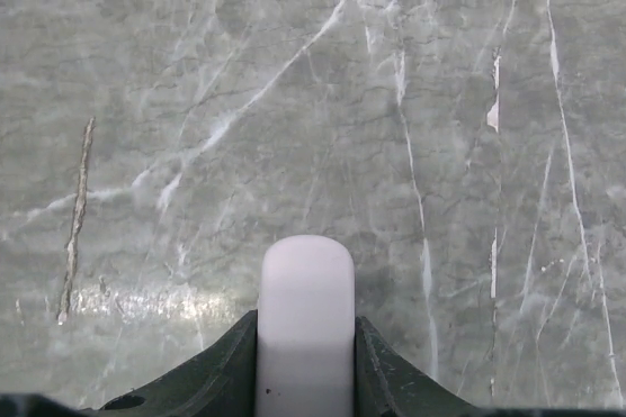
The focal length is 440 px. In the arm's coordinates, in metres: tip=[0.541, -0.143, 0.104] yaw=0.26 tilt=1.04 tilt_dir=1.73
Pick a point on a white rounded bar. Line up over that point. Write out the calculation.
White rounded bar: at (305, 281)
Going straight down, the gripper lands at: (311, 324)
Error right in the image: about -0.004 m
Error up in the image: about 0.010 m
Image right, in the arm's axes = (cos(yaw), sin(yaw)) = (cos(0.26), sin(0.26)) = (0.966, 0.257)
Image up, in the arm's axes = (-sin(yaw), cos(yaw)) = (-0.257, 0.966)
Move = error right * image right + error up * image up = -0.004 * (0.966, 0.257) + 0.010 * (-0.257, 0.966) = (-0.006, 0.009) m
Target = tip + move = (0.541, -0.143) + (-0.006, 0.009) = (0.535, -0.134) m
Length of the move = sqrt((-0.006)^2 + 0.009^2) = 0.011 m
Already lined up (within 0.02 m)? 0.011 < 0.02, so yes
